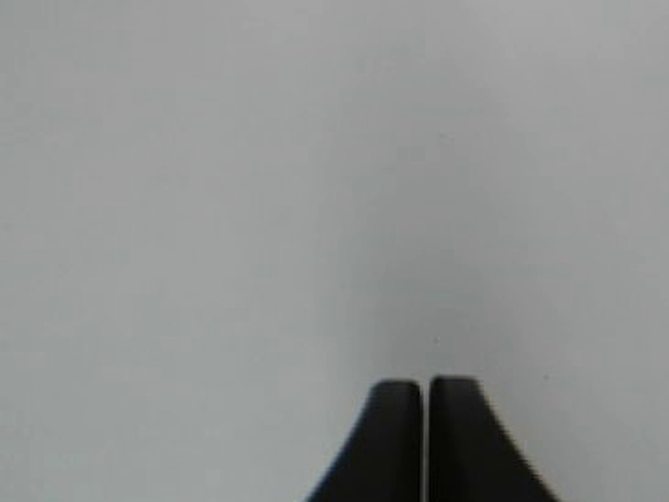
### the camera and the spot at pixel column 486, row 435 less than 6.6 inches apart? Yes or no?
Yes.

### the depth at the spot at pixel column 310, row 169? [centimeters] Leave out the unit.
39.6

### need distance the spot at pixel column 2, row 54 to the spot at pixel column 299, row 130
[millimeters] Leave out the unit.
141

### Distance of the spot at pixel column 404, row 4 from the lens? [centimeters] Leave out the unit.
42.1

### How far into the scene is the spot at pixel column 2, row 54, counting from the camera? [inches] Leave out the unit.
16.8

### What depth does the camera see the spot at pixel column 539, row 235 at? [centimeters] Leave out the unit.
37.7

